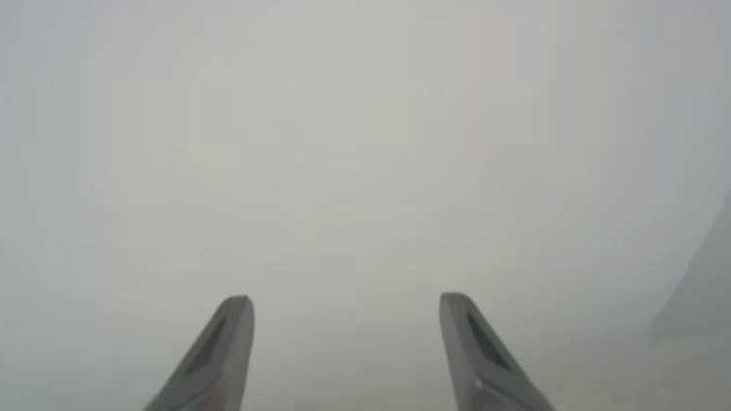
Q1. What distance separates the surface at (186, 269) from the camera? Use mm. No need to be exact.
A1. approximately 426 mm

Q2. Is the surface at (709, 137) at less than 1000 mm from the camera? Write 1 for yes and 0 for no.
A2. 1

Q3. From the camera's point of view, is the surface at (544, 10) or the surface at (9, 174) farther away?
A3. the surface at (544, 10)

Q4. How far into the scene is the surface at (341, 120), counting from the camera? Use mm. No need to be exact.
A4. approximately 406 mm

